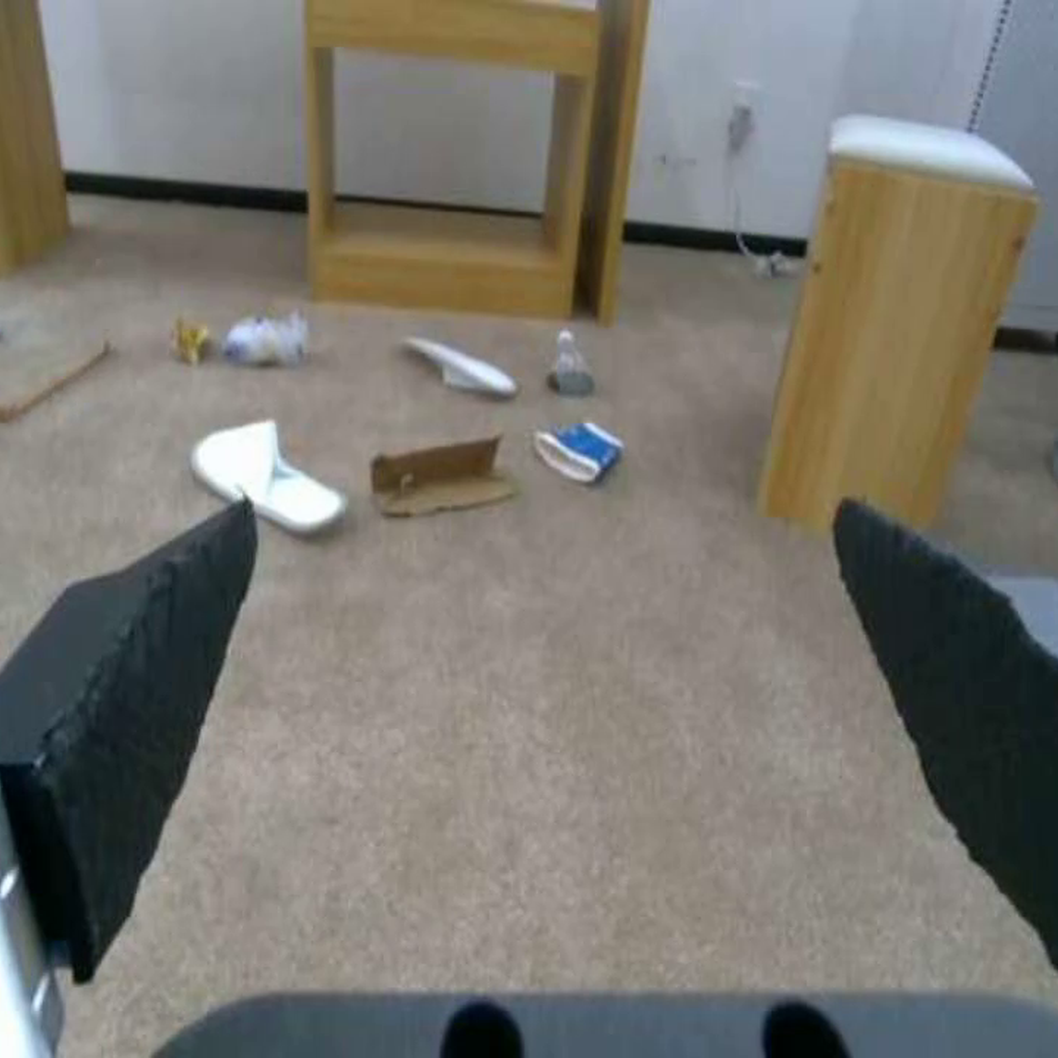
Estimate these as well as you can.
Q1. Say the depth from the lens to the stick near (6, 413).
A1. 107.2 centimetres.

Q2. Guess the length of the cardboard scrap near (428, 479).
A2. 19.5 centimetres.

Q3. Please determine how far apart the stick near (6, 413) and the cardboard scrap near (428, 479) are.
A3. 65.9 centimetres.

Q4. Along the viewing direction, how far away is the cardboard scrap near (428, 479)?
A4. 102.3 centimetres.

